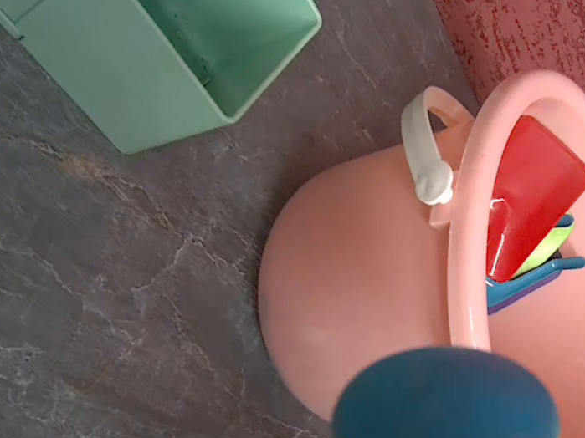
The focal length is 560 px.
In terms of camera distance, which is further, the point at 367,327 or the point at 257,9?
the point at 257,9

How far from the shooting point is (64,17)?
273 millimetres

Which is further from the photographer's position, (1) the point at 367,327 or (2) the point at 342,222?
(2) the point at 342,222

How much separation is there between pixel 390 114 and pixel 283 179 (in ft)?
0.429

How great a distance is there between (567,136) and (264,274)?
0.198m

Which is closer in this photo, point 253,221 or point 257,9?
point 257,9

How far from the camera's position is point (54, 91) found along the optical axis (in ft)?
1.021

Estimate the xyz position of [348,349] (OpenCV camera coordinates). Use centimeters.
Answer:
(3.0, 6.4, 29.0)

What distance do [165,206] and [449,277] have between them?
0.591 ft

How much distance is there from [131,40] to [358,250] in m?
0.125

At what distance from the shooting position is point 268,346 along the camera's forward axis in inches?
13.93

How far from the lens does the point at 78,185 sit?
31.2cm

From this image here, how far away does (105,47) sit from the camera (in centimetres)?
27.2

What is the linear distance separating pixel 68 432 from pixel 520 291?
0.273m

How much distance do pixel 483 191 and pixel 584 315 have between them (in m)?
0.198

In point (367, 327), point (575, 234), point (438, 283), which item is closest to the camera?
point (438, 283)

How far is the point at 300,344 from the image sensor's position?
1.056 feet

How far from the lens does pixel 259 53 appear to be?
322 mm

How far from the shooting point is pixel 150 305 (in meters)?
0.327

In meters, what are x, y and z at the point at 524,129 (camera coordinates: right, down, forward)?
(0.133, -0.049, 0.310)

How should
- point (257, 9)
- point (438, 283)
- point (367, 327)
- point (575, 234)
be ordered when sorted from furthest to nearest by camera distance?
point (575, 234)
point (257, 9)
point (367, 327)
point (438, 283)

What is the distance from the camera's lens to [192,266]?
345 millimetres

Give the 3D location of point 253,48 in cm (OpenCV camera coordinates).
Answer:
(-1.7, -8.6, 33.8)
